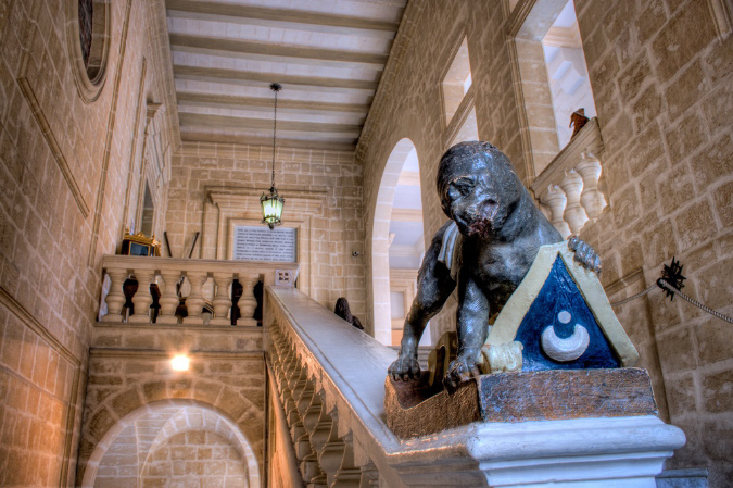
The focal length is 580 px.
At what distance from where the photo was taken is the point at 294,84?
9.84 meters

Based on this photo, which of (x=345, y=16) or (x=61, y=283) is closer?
(x=61, y=283)

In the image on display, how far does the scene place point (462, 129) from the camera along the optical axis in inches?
267

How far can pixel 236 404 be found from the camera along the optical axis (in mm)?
5578

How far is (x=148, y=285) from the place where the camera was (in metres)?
5.60

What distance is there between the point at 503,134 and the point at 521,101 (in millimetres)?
415

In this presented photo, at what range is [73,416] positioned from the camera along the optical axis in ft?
15.8

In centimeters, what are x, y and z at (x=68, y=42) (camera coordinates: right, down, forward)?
(-213, -144, 416)

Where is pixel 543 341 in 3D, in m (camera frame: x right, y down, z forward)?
(0.29, 0.16, 0.96)

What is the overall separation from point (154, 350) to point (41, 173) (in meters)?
2.28

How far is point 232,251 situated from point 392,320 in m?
6.99

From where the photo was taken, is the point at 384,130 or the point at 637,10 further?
the point at 384,130

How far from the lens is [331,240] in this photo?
11.2m

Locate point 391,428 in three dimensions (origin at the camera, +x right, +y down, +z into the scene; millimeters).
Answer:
(57, 423, 1331)

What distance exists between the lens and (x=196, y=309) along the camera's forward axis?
18.7 ft

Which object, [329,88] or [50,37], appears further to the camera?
[329,88]

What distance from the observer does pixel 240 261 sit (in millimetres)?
5816

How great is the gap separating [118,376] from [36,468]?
1.50m

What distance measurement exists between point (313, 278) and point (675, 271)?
818cm

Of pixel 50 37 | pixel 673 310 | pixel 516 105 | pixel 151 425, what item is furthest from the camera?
pixel 151 425

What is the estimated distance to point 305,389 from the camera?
2707 mm

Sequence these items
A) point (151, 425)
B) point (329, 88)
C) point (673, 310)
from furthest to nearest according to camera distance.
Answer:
1. point (329, 88)
2. point (151, 425)
3. point (673, 310)

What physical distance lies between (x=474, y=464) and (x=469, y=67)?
665cm
